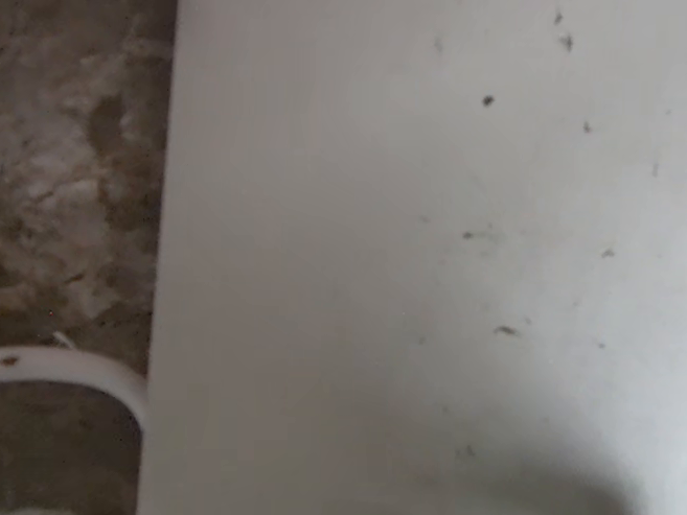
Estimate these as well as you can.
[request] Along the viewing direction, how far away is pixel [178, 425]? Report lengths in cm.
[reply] 10.8 cm
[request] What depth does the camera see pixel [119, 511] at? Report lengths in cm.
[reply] 12.4 cm
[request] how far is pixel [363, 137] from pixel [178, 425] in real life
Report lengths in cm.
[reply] 4.5 cm
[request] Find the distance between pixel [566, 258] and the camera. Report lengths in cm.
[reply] 9.7 cm
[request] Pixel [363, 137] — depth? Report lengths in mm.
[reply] 101 mm
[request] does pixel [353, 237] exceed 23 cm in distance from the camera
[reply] no
